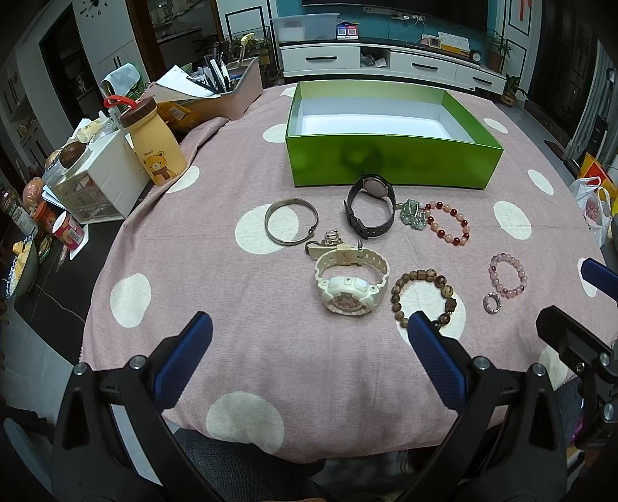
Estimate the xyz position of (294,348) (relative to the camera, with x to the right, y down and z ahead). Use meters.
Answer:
(-0.012, 0.087, 0.186)

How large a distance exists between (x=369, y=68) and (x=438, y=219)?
183.3cm

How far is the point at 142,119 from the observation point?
24.1cm

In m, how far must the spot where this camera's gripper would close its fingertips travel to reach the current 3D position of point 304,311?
0.08

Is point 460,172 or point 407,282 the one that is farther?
point 460,172

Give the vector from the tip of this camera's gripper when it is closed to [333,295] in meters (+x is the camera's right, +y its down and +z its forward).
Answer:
(0.019, 0.004, 0.046)

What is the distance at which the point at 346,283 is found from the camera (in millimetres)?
172

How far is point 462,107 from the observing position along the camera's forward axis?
277 millimetres

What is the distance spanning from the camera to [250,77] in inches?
16.87

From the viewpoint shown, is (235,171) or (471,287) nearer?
(471,287)

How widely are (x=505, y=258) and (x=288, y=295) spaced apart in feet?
0.81

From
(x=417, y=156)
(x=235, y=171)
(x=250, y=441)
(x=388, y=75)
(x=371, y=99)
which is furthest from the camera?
(x=388, y=75)

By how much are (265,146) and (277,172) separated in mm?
76

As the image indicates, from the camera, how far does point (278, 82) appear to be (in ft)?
5.39

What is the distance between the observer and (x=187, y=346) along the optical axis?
0.08m

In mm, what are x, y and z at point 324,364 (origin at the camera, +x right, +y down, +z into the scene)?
(12, 98, 176)

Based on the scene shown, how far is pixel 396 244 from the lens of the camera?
0.23m

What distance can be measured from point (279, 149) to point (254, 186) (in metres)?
0.09

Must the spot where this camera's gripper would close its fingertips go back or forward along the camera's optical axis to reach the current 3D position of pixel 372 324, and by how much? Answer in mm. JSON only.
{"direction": "forward", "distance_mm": 61}

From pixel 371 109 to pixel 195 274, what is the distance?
1.299ft

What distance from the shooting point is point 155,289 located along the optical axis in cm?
22.5

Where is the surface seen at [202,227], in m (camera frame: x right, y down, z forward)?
(-0.129, -0.022, 0.270)

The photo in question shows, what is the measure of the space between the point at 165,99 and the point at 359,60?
5.572 feet

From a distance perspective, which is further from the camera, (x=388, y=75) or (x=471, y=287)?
(x=388, y=75)

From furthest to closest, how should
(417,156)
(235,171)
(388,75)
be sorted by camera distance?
(388,75) → (235,171) → (417,156)

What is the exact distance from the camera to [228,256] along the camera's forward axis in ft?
0.80

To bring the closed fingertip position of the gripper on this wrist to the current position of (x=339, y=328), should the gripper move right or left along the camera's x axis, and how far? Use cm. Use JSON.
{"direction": "right", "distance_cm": 2.6}
